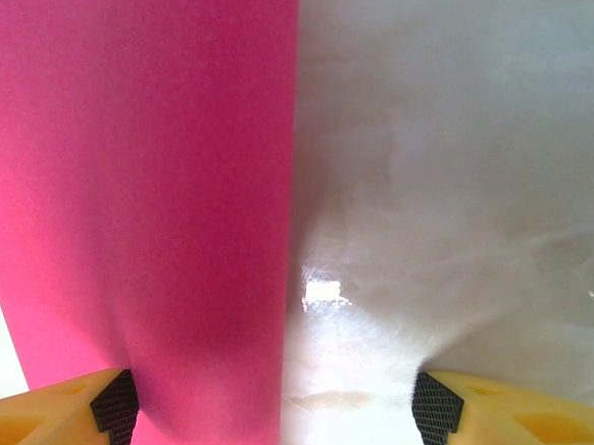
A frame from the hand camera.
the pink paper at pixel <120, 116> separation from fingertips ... 7 centimetres
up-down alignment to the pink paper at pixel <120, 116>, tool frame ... 6 centimetres up
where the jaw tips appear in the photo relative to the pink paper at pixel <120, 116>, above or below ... below
